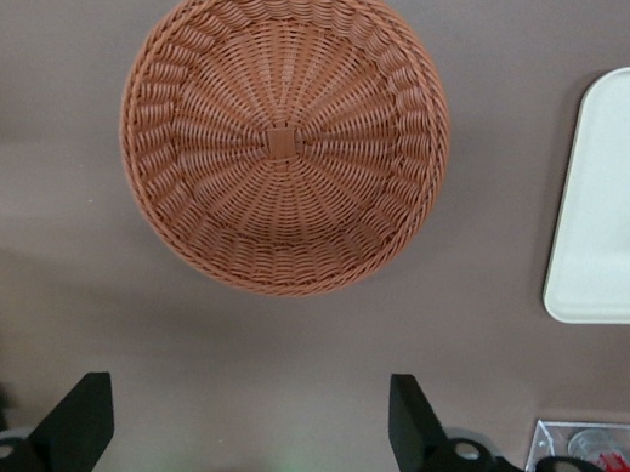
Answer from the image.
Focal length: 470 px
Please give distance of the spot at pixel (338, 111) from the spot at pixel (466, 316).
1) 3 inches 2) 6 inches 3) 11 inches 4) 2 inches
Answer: 3
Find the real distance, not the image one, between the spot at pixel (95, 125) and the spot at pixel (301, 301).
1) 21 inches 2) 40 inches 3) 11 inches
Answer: 3
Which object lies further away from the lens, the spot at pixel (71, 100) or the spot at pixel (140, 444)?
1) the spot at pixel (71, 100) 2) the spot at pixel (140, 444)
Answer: 2
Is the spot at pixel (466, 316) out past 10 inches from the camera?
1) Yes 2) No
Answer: 1
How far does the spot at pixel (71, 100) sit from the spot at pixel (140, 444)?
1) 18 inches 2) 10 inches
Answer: 1
